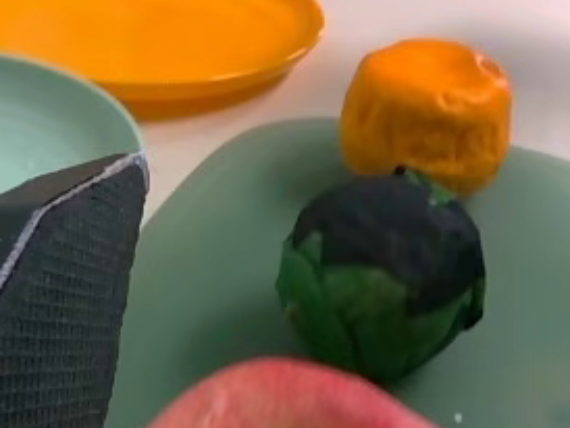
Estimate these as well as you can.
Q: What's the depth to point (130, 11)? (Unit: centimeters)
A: Approximately 47.2 cm.
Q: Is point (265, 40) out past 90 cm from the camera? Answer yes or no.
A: no
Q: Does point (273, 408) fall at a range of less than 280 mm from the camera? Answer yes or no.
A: yes
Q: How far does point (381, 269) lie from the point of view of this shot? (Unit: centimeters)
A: Close to 21.3 cm.
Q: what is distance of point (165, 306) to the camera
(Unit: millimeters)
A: Roughly 268 mm from the viewpoint.
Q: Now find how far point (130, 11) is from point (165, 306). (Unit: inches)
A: Somewhere around 10.1 in.
